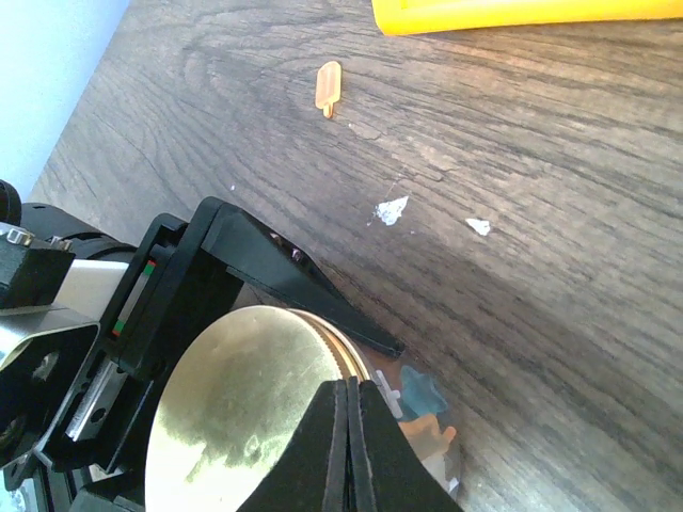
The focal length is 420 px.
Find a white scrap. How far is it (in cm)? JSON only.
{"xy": [390, 210], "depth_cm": 19.1}
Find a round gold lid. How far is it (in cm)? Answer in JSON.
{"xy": [242, 384], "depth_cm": 12.0}
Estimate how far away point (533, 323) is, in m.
0.142
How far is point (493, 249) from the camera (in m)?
0.157
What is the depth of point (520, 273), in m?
0.149
